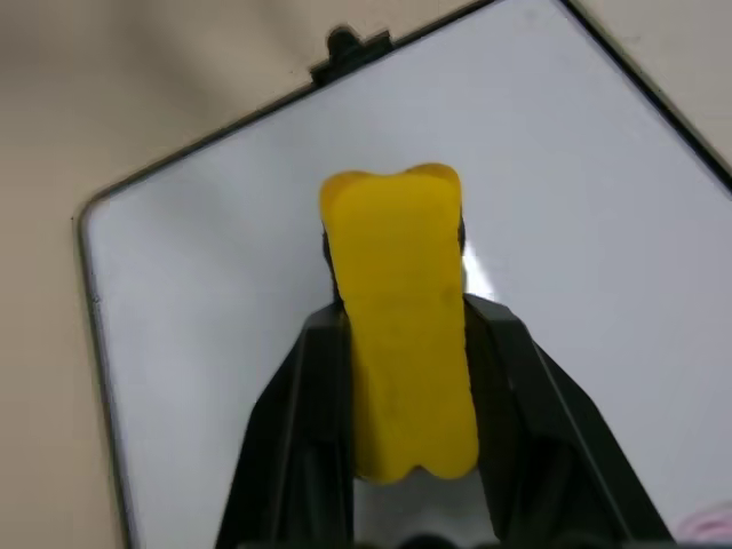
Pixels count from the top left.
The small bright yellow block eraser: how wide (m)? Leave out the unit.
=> 0.022
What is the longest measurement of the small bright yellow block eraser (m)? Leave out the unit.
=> 0.058
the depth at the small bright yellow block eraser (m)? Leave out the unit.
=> 0.093
